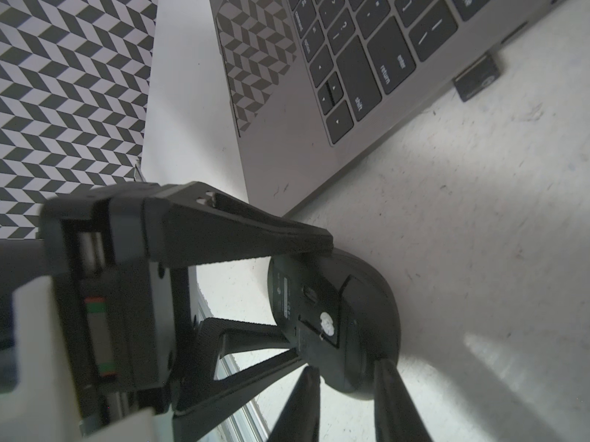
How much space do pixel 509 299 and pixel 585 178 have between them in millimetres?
44

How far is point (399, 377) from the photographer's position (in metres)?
0.07

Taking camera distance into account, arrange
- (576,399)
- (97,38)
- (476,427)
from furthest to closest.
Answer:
(97,38), (476,427), (576,399)

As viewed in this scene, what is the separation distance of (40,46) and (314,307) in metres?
0.57

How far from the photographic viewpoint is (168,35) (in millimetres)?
388

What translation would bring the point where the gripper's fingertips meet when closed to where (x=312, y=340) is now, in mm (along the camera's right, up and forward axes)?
(0, -5, 34)

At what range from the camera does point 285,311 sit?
14.5 cm

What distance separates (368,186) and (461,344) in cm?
7.7

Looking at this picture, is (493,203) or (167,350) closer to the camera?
(493,203)

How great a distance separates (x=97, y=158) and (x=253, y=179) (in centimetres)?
49.5

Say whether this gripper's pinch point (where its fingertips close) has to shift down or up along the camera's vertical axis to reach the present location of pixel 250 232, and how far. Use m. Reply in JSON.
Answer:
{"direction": "up", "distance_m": 0.048}

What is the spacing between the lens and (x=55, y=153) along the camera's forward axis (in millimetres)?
503

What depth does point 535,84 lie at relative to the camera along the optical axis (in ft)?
0.26

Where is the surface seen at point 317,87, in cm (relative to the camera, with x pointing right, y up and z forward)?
(1.4, 7.5, 15.0)

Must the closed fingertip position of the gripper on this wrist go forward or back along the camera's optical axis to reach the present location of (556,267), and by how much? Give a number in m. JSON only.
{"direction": "back", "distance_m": 0.020}

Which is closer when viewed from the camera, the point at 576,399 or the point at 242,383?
the point at 576,399

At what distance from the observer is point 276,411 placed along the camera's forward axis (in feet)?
0.60

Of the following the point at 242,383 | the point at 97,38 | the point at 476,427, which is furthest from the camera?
the point at 97,38

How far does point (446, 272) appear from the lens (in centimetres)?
9.9

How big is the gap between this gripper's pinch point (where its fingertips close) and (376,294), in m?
0.04

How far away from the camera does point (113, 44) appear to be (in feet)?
1.49

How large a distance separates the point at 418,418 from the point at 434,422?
0.06 m

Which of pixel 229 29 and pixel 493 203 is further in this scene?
pixel 229 29

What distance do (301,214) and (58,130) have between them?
0.55 metres

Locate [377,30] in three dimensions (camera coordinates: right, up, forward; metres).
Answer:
(0.041, 0.086, 0.119)

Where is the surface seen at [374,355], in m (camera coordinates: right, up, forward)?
(0.034, -0.054, 0.102)

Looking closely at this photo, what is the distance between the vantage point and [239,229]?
0.11 m
